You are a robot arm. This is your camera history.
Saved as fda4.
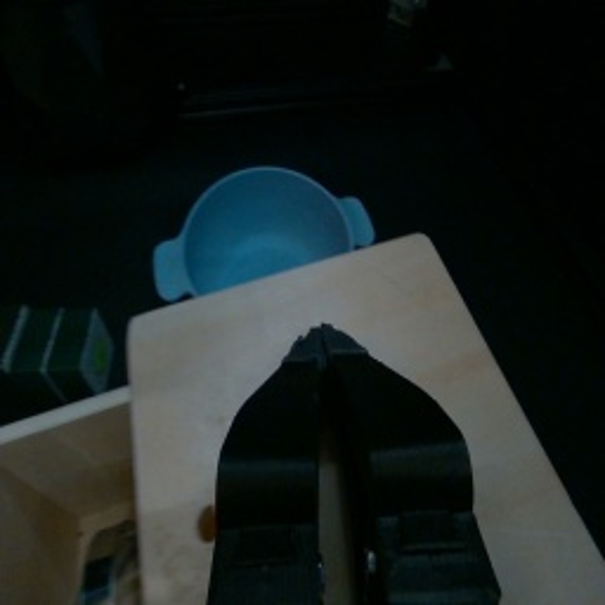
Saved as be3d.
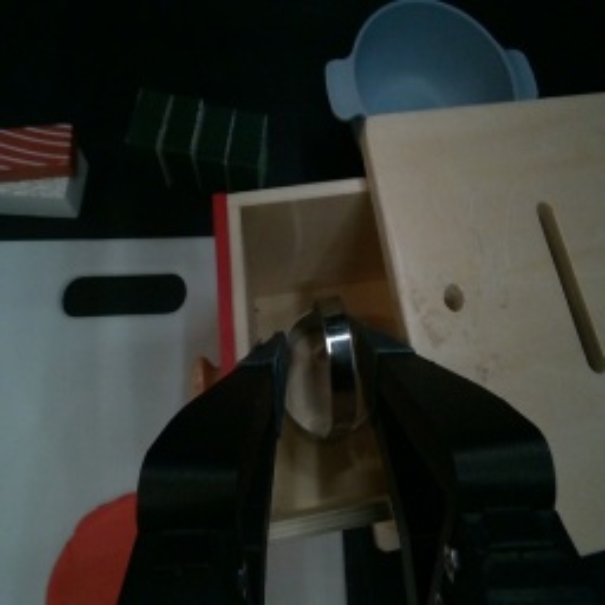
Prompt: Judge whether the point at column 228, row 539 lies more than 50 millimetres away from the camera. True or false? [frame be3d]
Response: true

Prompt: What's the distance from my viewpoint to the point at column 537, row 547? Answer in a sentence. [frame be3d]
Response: The distance between the lens and the point at column 537, row 547 is 67 millimetres.

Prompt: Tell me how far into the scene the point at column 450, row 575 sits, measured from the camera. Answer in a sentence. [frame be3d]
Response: The point at column 450, row 575 is at a depth of 75 millimetres.

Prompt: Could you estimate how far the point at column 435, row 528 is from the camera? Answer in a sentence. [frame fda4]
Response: From the lens, the point at column 435, row 528 is about 70 millimetres away.

